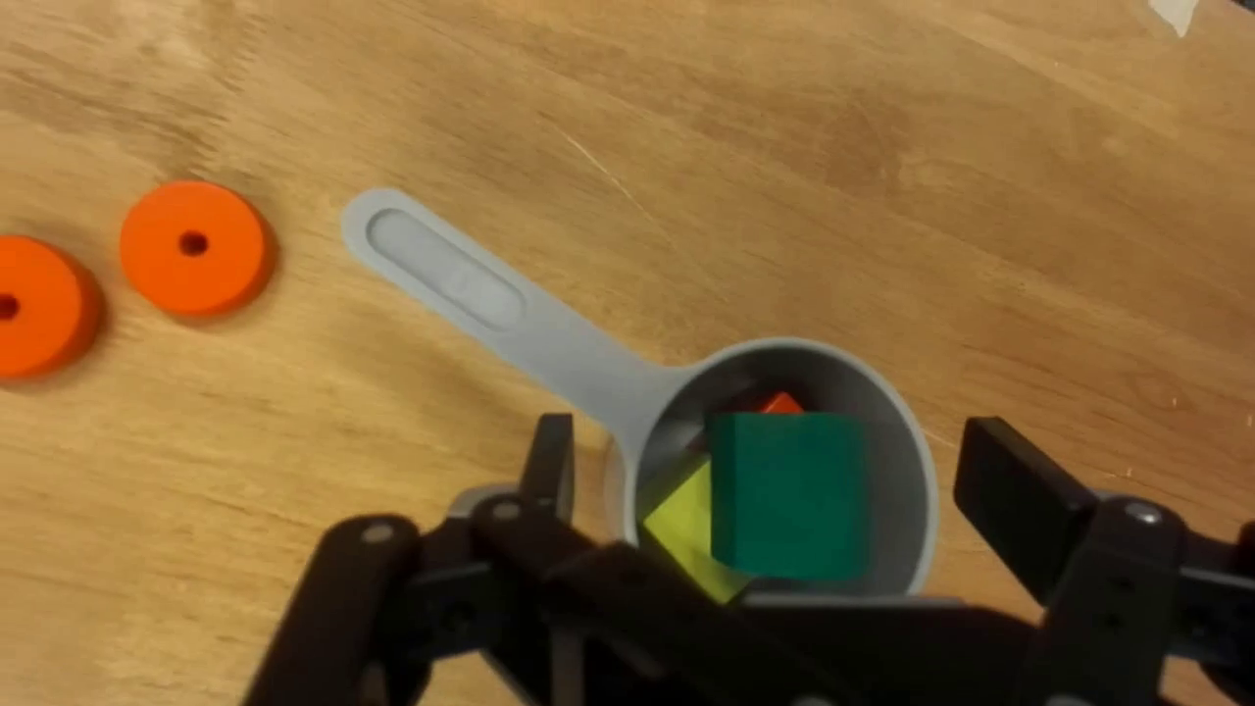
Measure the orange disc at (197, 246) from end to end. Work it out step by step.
Real size ≈ 3.7 cm
Edges: (197, 181), (197, 316)
Apparent size = 316 − 181 = 135 px
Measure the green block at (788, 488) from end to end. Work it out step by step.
Real size ≈ 4.4 cm
Edges: (788, 415), (788, 578)
Apparent size = 578 − 415 = 163 px
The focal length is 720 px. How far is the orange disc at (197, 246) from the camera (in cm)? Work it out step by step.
Distance = focal length × real size ÷ apparent size = 720 × 3.7 ÷ 135 = 19.7 cm
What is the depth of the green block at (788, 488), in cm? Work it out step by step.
Distance = focal length × real size ÷ apparent size = 720 × 4.4 ÷ 163 = 19.4 cm
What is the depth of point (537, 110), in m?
0.232
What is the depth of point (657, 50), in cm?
24.3
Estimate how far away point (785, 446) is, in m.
0.198
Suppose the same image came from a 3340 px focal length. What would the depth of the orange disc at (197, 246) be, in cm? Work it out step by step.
Distance = focal length × real size ÷ apparent size = 3340 × 3.7 ÷ 135 = 91.5 cm
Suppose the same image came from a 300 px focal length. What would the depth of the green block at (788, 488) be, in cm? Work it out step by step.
Distance = focal length × real size ÷ apparent size = 300 × 4.4 ÷ 163 = 8.1 cm
